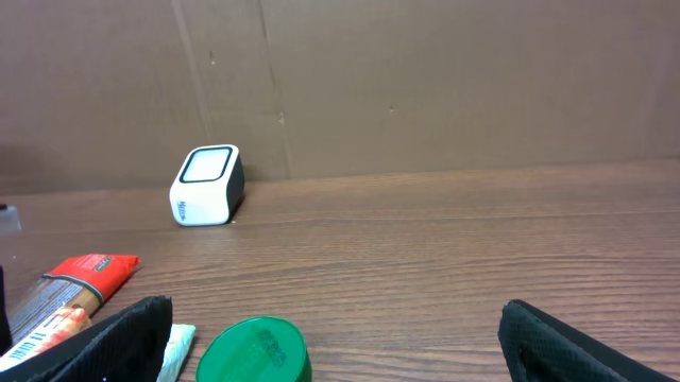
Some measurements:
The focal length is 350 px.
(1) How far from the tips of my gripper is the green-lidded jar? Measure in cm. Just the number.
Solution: 13.8
